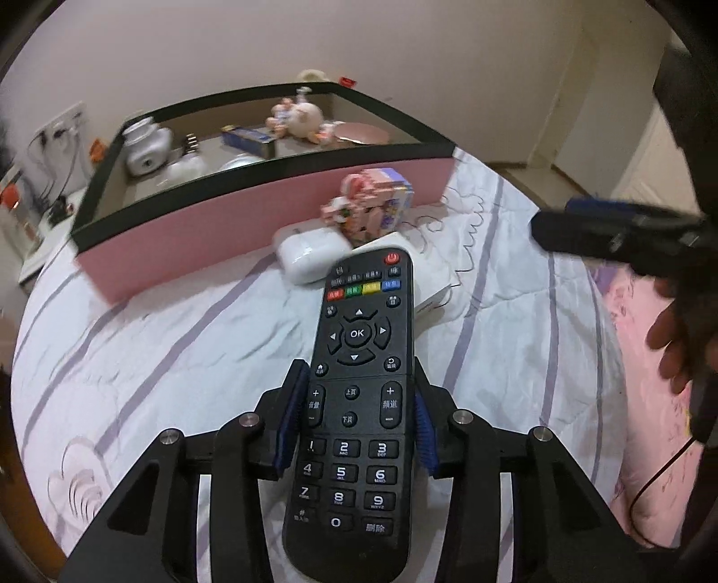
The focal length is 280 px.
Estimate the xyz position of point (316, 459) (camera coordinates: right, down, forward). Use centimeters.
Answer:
(-1.3, 5.8, 8.5)

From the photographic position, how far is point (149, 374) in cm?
11.1

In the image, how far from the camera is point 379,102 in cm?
24.6

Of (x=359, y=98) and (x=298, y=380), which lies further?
(x=359, y=98)

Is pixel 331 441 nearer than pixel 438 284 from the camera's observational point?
Yes

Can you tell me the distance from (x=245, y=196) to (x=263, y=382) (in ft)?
0.325

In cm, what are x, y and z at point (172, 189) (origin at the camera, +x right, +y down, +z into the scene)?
(-9.2, -5.4, 11.2)

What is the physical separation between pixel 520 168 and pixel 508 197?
115.56 inches

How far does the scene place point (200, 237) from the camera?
0.141m

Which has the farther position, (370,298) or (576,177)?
(576,177)

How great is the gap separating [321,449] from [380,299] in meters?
0.065

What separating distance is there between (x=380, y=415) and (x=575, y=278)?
0.246 meters

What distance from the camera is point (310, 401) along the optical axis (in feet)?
0.321

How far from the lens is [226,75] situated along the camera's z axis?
0.703 m

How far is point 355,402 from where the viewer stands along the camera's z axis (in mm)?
93

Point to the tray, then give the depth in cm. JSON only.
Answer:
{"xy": [269, 215], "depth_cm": 15.8}

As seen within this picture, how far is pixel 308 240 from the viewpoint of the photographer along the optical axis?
6.22 inches

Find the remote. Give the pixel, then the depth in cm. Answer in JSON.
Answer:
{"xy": [359, 403], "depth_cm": 9.2}

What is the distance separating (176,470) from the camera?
0.167 ft
